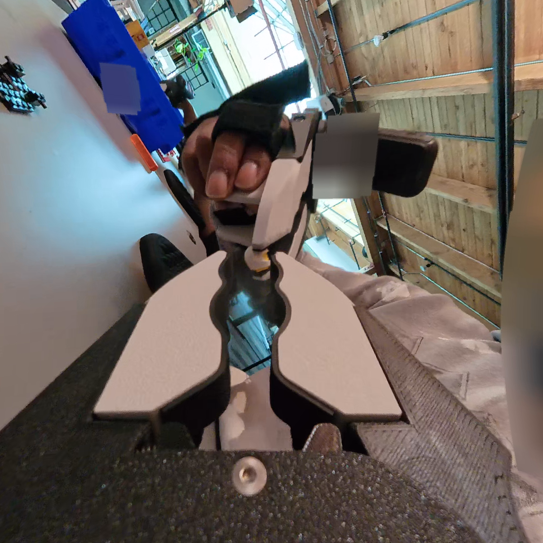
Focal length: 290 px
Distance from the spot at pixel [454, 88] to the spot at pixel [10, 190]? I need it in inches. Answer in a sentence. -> The spot at pixel [10, 190] and the spot at pixel [454, 88] sit about 147.1 in from each other.
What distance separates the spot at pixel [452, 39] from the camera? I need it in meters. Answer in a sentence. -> The camera is separated from the spot at pixel [452, 39] by 3.002 m.
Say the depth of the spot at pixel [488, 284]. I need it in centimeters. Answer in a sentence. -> The camera is separated from the spot at pixel [488, 284] by 403.9 cm.
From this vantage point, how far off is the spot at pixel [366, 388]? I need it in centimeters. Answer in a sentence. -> The spot at pixel [366, 388] has a depth from the camera of 7.0 cm.
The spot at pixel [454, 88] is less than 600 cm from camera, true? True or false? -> true
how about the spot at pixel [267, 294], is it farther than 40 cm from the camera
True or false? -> false
